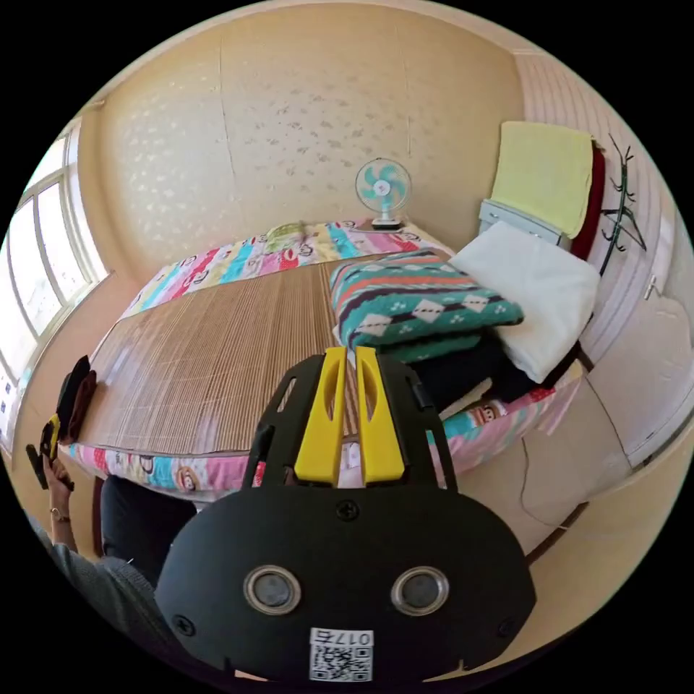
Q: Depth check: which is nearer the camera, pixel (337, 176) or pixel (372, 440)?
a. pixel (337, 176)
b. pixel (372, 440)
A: b
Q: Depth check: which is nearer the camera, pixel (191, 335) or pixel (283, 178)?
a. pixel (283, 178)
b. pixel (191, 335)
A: b
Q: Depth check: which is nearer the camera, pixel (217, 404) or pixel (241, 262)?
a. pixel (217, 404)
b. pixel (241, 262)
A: a
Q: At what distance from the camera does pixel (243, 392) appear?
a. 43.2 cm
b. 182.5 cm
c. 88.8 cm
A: a
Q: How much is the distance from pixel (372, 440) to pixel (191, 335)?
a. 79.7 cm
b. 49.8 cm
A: a
